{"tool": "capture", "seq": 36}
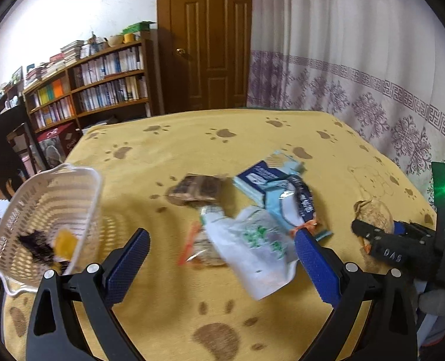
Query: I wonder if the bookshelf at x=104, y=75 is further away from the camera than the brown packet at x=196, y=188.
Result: Yes.
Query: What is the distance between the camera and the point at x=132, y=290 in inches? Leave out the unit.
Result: 5.7
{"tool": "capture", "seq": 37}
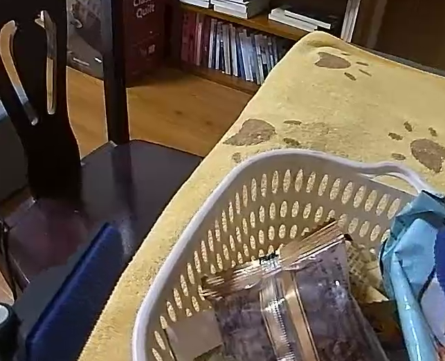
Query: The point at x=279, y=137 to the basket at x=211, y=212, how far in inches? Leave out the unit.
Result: 6.0
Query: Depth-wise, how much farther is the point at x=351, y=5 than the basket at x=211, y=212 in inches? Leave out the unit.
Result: 49.2
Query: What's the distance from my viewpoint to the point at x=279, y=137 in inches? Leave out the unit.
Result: 12.8
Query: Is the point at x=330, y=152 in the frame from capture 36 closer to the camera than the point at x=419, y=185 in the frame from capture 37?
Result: No.
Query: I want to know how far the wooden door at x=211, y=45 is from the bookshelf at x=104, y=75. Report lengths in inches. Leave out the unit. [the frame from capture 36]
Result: 37.9
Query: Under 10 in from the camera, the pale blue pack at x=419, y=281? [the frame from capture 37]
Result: Yes.
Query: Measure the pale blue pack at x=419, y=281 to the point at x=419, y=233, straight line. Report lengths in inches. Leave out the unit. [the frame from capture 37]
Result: 0.8
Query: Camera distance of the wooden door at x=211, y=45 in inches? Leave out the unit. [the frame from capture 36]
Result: 49.5
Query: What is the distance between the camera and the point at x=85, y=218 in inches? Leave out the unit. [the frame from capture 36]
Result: 7.7
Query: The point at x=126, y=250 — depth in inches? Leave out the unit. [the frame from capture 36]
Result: 3.2
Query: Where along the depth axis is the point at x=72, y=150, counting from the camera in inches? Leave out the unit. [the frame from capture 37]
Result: 28.3
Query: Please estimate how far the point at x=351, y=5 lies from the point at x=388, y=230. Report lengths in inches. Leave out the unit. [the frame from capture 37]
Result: 56.6
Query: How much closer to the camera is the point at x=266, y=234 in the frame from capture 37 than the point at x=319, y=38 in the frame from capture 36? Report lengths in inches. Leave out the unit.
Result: 13.3
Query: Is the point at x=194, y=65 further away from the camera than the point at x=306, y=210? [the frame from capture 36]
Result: Yes.
